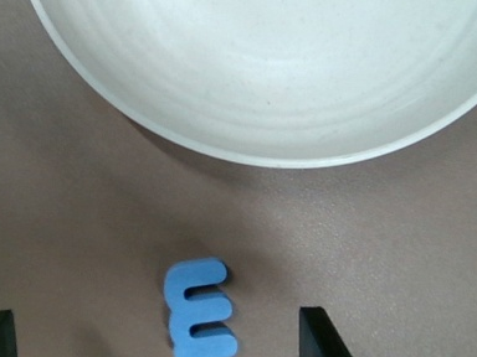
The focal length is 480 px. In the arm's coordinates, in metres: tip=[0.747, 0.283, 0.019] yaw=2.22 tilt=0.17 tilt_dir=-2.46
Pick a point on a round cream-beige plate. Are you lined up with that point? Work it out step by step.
Round cream-beige plate: pixel (287, 4)
Where the gripper would land: (161, 300)
Gap right in the picture ≈ 0.049 m
Gap up in the picture ≈ 0.112 m
Picture right, in the arm's axes = (cos(yaw), sin(yaw)) = (cos(2.22), sin(2.22)) = (-0.605, 0.797)
Picture up, in the arm's axes = (-sin(yaw), cos(yaw)) = (-0.797, -0.605)
Move = gap right * picture right + gap up * picture up = 0.049 * (-0.605, 0.797) + 0.112 * (-0.797, -0.605) = (-0.119, -0.029) m
Goal = tip + move = (0.747, 0.283) + (-0.119, -0.029) = (0.628, 0.254) m
Length of the move = sqrt((-0.119)^2 + (-0.029)^2) = 0.122 m
Lined up (within 0.02 m)? 0.122 >= 0.02, so no
